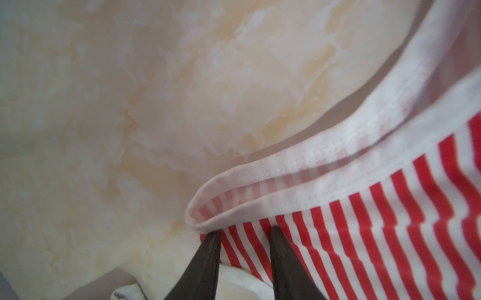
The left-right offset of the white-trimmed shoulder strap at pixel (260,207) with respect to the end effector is 1.0 cm right.
